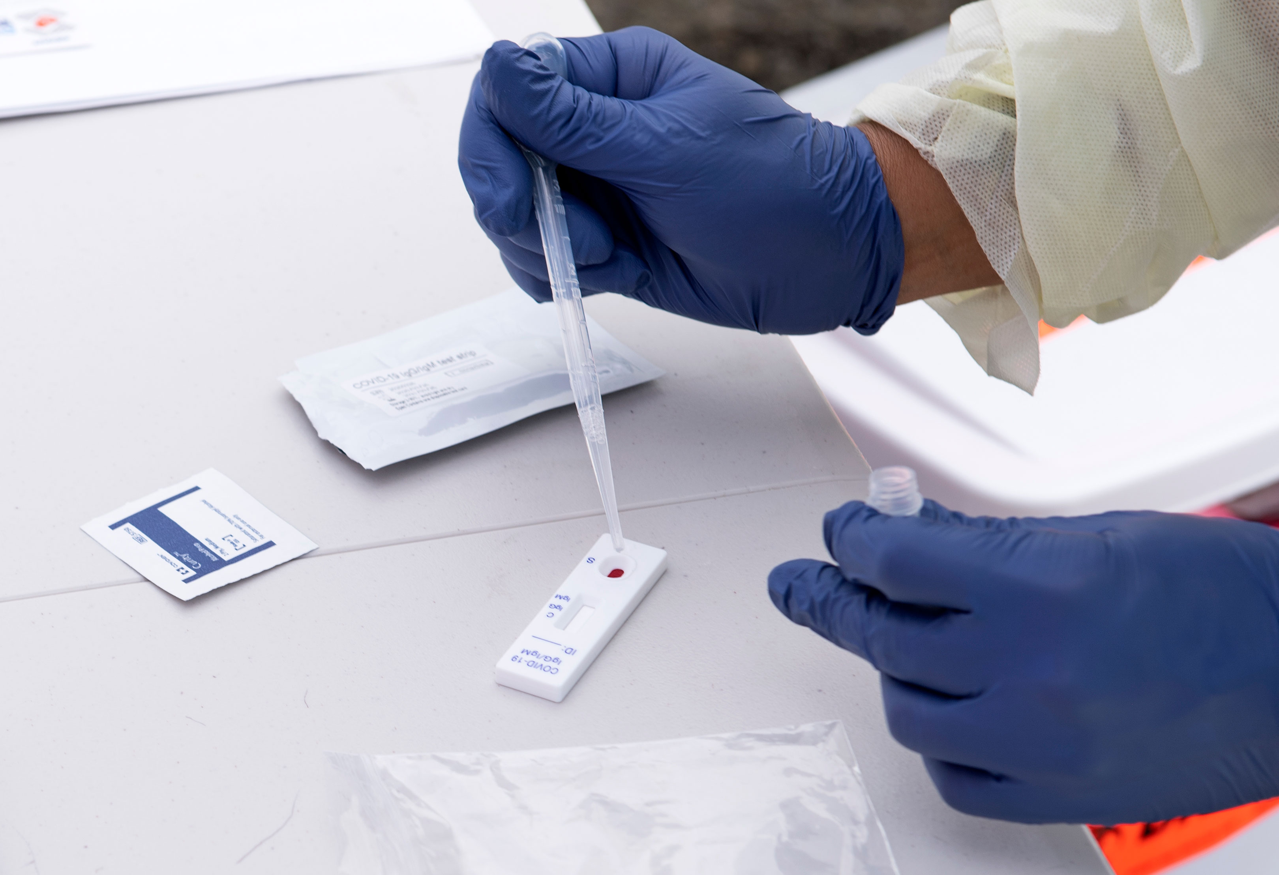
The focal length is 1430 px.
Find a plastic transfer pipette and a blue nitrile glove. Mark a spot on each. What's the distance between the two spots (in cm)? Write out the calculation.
Plastic transfer pipette: pixel (571, 302), depth: about 39.8 cm
Blue nitrile glove: pixel (685, 188), depth: about 41.5 cm
Gap in the image plane: about 4.7 cm
Depth gap = 41.5 - 39.8 = 1.7 cm
Total distance = sqrt(gap in the image plane^2 + depth gap^2) = sqrt(4.7^2 + 1.7^2) = 5.0 cm
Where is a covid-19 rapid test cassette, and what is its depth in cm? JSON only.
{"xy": [580, 618], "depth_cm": 37.7}
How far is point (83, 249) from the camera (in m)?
0.497
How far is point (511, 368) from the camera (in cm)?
45.1
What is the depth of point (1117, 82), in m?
0.412
